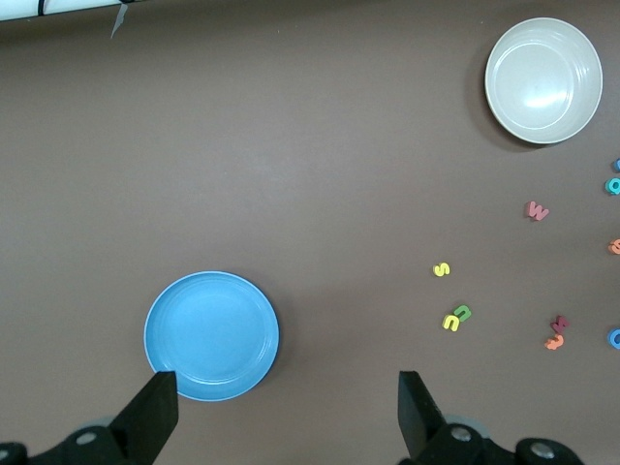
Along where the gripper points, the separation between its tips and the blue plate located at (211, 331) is 41 centimetres.
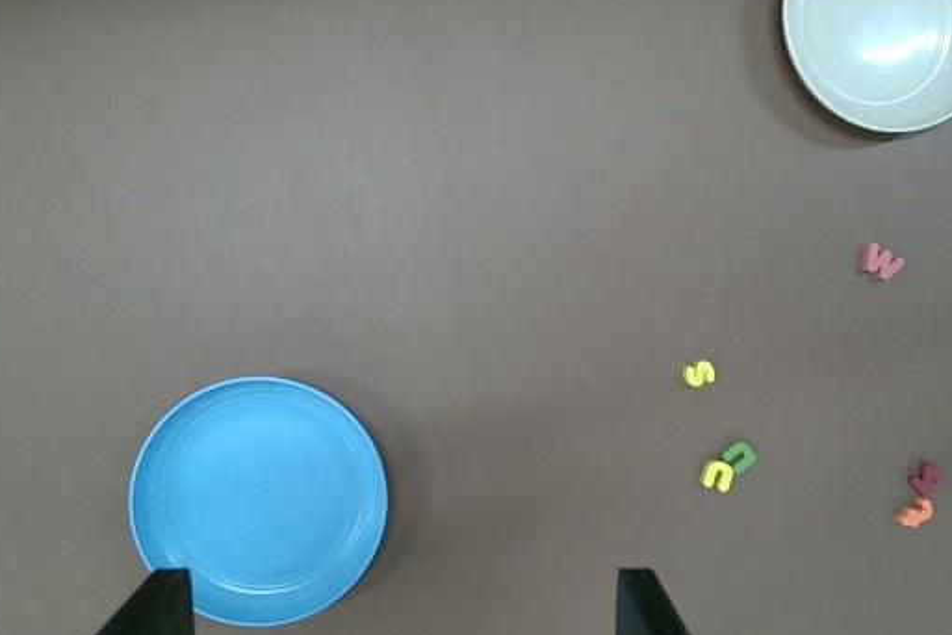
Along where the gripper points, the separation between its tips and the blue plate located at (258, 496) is 40 centimetres.
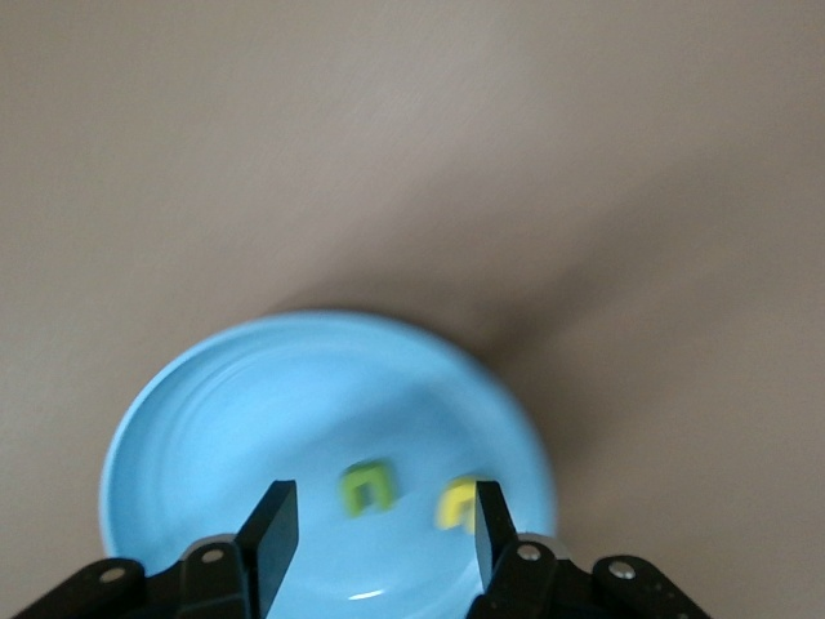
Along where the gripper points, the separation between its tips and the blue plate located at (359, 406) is 7 centimetres.
